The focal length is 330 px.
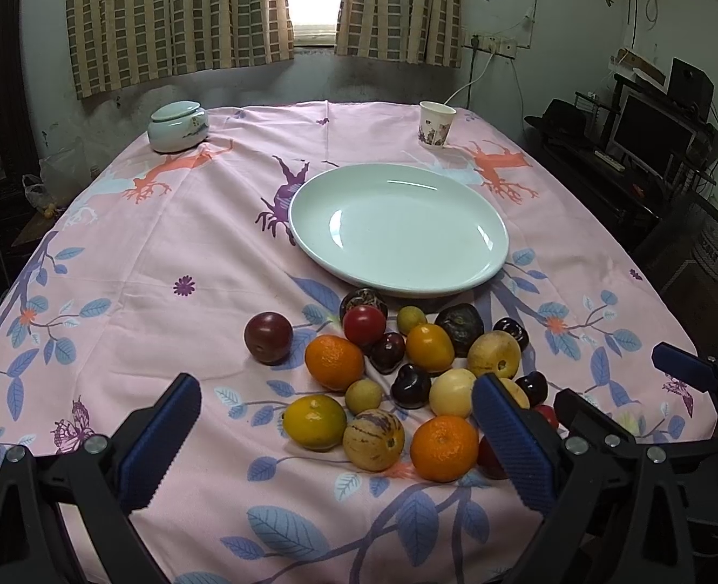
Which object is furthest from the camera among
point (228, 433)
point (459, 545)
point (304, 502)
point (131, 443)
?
point (228, 433)

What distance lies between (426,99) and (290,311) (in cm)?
123.5

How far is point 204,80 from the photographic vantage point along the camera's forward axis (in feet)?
3.263

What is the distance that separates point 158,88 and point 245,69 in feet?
1.208

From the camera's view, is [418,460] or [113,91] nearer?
[418,460]

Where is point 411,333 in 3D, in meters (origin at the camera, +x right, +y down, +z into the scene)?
(0.042, 0.033, 0.261)

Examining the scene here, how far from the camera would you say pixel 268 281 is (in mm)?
324

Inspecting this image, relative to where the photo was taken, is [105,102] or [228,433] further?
[105,102]

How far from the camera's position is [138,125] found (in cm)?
103.0

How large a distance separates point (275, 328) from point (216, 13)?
1098 mm

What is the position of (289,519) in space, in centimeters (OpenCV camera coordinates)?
(-4.0, 14.1, 16.6)

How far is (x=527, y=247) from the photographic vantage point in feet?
1.297

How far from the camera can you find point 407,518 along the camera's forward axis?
16.4 cm

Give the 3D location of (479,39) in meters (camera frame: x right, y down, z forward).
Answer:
(0.513, -1.013, 0.995)

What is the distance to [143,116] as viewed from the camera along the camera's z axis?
101.4 cm

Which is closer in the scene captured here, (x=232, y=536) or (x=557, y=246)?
(x=232, y=536)

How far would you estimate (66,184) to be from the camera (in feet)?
2.509

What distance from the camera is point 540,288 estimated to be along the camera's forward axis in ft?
1.134

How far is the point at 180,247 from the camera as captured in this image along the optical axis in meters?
0.352

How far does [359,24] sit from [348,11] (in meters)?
0.063

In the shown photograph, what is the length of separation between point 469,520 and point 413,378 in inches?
4.44

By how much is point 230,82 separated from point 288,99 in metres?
0.243

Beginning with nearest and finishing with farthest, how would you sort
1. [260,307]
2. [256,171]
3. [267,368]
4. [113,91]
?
[267,368] < [260,307] < [256,171] < [113,91]
